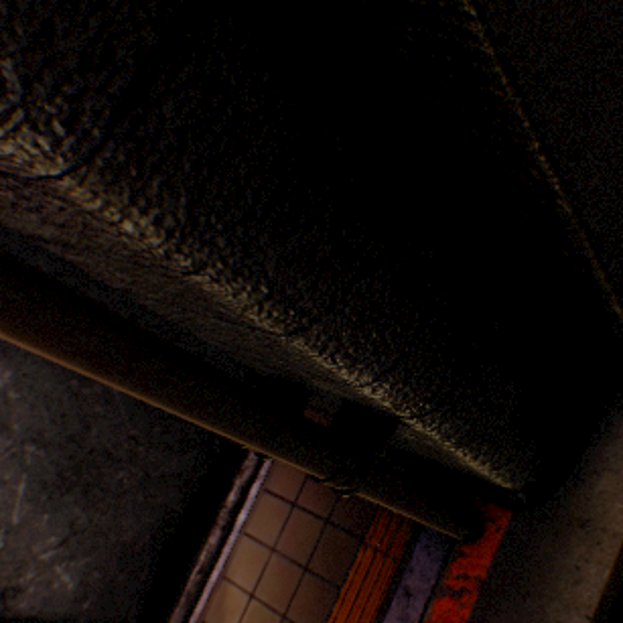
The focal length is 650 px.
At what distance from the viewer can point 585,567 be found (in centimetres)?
309

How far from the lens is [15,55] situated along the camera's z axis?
4.69 ft

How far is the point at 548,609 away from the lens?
3.09 metres

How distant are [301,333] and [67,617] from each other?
3.12m

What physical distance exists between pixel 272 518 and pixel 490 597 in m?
1.77

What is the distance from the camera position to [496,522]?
352cm

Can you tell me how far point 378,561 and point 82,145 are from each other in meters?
3.11

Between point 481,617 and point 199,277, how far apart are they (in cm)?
257

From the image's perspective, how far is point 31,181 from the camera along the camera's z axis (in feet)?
5.74

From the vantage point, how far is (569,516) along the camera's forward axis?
129 inches

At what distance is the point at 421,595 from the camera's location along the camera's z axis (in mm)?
3569

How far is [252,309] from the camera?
6.65 feet

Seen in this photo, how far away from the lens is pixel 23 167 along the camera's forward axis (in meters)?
1.65

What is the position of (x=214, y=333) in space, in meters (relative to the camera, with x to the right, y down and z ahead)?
(-0.39, 0.12, 2.83)

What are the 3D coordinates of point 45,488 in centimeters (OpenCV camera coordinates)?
(-152, 107, 394)

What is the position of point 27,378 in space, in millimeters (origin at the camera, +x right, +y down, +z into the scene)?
(-1520, 412, 3820)

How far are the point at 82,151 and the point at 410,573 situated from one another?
3043mm

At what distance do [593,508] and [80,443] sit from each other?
119 inches
